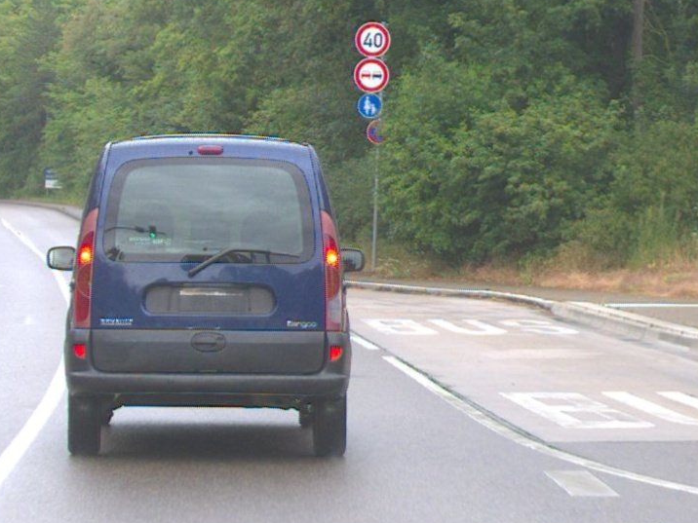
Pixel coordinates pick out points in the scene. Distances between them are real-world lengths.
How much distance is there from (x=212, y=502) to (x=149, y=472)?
1.89 meters

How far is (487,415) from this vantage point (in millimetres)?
22536

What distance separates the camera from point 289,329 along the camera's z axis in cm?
1809

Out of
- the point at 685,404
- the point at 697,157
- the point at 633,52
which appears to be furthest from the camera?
the point at 633,52

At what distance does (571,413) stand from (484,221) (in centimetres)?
3247

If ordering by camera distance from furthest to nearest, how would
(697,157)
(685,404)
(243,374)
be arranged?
(697,157), (685,404), (243,374)

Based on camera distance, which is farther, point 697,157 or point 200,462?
point 697,157

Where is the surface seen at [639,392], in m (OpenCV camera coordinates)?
(2.20, 0.99, 25.24)

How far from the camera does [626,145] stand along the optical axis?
5388cm

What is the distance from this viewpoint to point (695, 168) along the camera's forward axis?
170 feet

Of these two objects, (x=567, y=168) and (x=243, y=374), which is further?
(x=567, y=168)

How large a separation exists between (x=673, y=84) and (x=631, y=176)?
3006mm

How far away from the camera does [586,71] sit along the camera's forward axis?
55.3 metres

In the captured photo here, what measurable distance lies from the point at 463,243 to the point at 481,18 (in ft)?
17.8

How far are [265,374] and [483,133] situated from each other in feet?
122

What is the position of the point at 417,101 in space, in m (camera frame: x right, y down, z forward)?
(1.17, -2.71, 57.22)

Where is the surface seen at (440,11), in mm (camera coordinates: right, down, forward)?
(1610, -4386, 58787)

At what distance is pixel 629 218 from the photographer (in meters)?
51.9

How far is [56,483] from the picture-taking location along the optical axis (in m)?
17.4

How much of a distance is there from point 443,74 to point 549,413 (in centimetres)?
3292

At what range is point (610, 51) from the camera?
5580 cm

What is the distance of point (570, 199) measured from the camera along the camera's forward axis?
5283 cm
